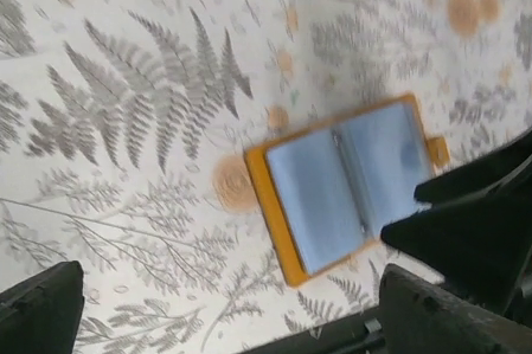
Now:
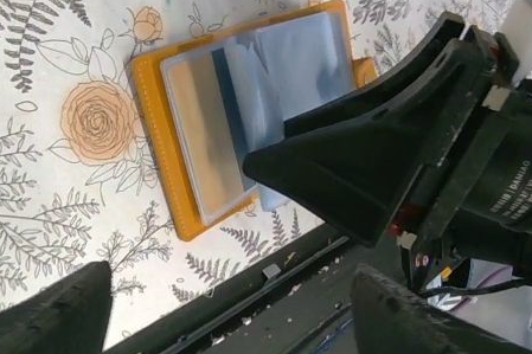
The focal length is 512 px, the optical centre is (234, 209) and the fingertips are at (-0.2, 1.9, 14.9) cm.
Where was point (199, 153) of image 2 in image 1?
[310, 213]
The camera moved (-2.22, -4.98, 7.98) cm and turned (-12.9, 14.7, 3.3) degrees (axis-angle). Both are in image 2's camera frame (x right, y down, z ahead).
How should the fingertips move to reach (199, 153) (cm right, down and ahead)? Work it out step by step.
Match in image 1: (310, 213)
Lens distortion: small
With the camera's turn undone = (310, 213) rotated by (12.9, -14.7, -3.3) degrees = (174, 95)
Parallax in y = 95 - 153 = -58 px
Pixels from centre = 95 - 209 = -114 px
Depth = (focal length * move down - pixels from centre * move ahead) / parallax = (512 * (-4.98) - (-114) * 7.98) / (-58) = (-2549.76 - (-909.72)) / (-58) = -1640.04 / (-58) = 28.3 cm
Right of the camera = (x - centre x) * depth / focal length = (199 - 234) * 28.3 / 512 = -1.9 cm
Down from the camera = (y - centre y) * depth / focal length = (153 - 209) * 28.3 / 512 = -3.1 cm
Offset = (right, down, depth) - fingertips = (-1.9, -3.1, 28.3) - (-0.2, 1.9, 14.9) = (-1.7, -5.0, 13.4) cm
Would closing now pinch that exact spot? no
